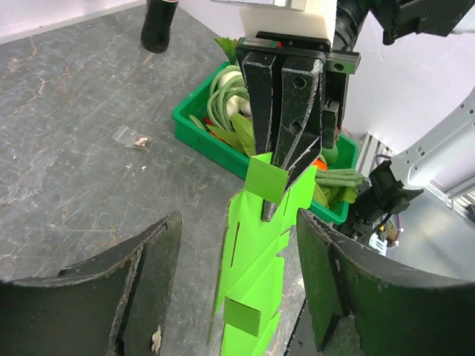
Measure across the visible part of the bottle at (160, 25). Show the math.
Physical span ≈ 5.6 cm
Opposite edges: (144, 22), (170, 27)
Span in the image = √((170 - 144)² + (27 - 22)²) = 26 px
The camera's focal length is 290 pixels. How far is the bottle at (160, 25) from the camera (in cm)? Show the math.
Depth = focal length × physical span / span in the image = 290 × 5.6 / 26 = 62.5 cm
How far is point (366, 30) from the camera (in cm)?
68.8
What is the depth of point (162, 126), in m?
0.563
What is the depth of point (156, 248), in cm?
10.6
